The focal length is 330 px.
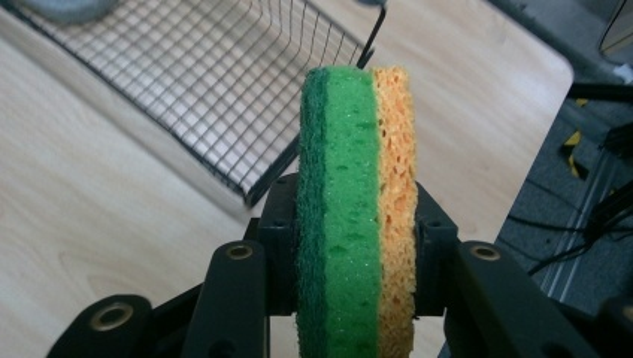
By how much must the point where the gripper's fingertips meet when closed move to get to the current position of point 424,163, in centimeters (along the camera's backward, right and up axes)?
(-20.1, 9.6, 2.1)

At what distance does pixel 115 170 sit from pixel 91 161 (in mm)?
20

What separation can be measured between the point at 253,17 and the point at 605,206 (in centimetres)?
130.0

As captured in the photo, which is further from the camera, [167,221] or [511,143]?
[511,143]

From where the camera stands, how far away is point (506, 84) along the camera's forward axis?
35.6 cm

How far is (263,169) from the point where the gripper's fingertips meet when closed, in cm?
18.0

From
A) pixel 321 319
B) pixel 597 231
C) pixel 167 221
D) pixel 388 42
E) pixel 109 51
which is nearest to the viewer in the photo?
pixel 321 319

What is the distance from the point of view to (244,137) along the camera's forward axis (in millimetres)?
287

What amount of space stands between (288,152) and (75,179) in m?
0.173

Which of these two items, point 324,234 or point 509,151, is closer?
point 324,234

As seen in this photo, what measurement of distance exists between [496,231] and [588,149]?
3.975 feet

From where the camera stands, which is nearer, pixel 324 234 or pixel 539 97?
pixel 324 234

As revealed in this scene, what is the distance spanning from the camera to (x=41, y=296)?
235mm

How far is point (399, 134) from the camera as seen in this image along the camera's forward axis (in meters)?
0.074

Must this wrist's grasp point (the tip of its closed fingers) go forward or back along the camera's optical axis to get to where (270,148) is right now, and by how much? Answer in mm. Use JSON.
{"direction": "forward", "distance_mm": 176}

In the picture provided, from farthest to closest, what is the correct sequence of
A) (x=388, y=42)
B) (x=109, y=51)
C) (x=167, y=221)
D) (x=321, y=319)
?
1. (x=388, y=42)
2. (x=109, y=51)
3. (x=167, y=221)
4. (x=321, y=319)

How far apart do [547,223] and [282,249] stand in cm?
127.6

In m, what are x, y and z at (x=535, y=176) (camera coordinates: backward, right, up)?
(-1.112, 0.756, 0.006)

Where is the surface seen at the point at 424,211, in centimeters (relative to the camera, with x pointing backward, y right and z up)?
(-8.3, 2.8, -0.8)

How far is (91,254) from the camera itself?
24.7cm

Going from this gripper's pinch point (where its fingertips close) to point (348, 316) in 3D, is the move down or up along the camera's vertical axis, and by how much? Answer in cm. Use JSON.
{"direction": "down", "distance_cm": 2.2}

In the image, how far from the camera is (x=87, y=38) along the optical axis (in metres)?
0.284

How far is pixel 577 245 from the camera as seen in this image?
1075mm

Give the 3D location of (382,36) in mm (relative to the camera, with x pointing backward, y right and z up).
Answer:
(-342, 71, 151)

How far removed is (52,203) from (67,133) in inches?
2.30

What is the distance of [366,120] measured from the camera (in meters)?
0.073

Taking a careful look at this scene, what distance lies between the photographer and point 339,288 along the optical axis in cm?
6.8
